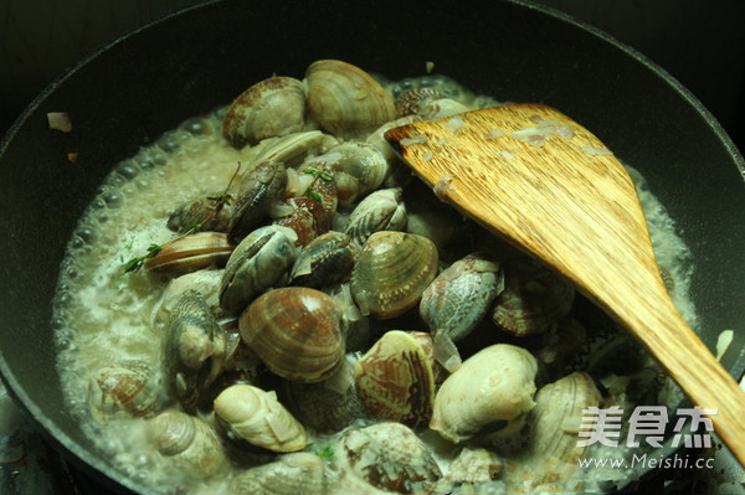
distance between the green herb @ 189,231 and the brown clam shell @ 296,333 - 7.9 centimeters
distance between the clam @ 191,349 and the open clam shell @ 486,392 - 9.7 centimeters
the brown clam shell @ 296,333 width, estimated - 3.6 centimeters
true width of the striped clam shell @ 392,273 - 3.4 centimeters
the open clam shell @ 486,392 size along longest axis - 4.0 centimeters
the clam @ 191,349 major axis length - 4.0 centimeters
